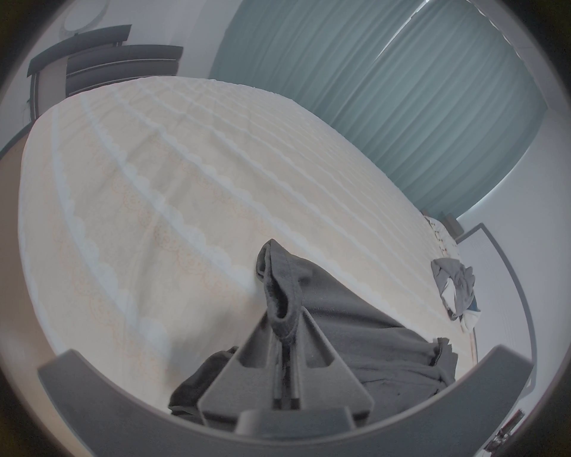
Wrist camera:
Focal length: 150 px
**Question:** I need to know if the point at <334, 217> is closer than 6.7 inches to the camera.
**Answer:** No

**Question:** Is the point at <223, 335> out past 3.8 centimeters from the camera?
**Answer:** Yes

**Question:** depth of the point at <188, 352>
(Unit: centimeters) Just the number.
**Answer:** 7.4

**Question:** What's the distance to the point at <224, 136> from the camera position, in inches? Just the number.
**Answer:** 9.1

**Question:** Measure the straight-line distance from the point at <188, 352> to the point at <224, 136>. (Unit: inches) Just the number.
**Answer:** 11.3

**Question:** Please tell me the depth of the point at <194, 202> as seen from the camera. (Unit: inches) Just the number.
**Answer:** 5.5

